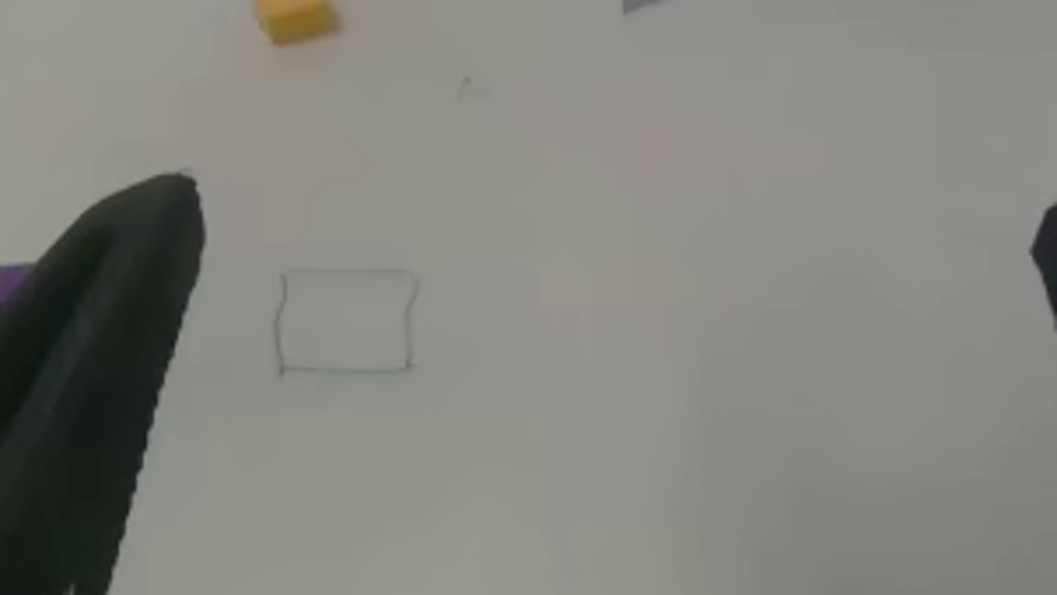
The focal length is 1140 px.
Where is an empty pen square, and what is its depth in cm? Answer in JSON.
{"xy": [351, 323], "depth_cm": 40.9}
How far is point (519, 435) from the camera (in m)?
0.374
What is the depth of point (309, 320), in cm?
41.1
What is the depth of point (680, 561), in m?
0.342
